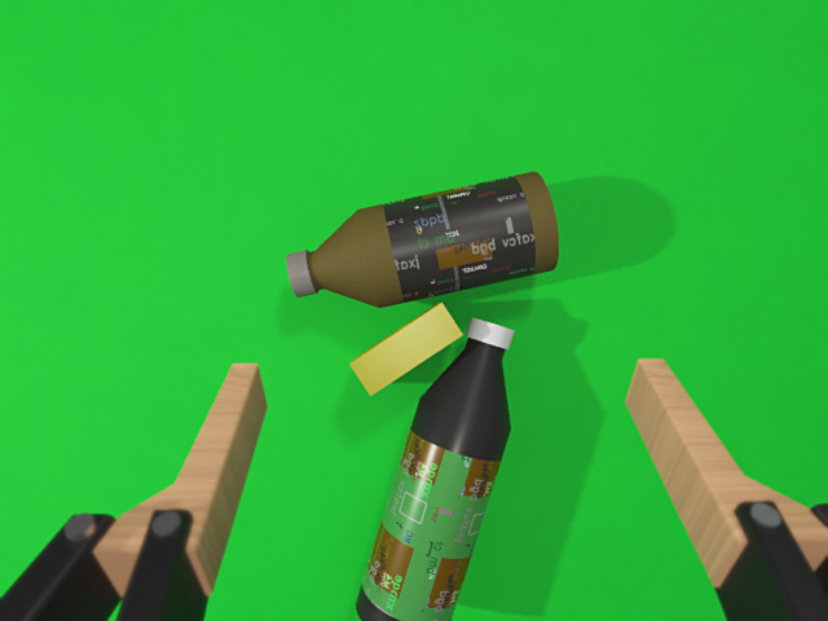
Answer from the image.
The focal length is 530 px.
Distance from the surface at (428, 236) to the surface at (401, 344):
2.7 in
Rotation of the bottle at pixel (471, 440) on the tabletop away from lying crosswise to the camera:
73 deg
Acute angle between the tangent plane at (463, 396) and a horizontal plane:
30 deg
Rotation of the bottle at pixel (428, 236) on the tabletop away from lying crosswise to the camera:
12 deg
